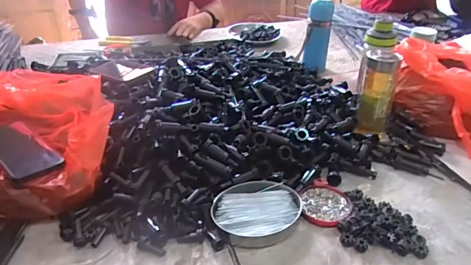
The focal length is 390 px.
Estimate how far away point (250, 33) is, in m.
1.264
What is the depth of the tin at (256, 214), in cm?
58.5
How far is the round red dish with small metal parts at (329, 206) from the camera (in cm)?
60.6
